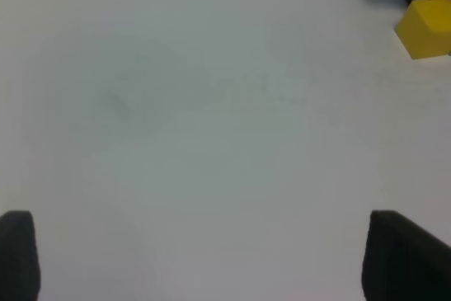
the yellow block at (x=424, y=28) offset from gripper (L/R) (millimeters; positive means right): 201
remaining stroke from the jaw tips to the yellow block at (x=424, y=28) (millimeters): 327
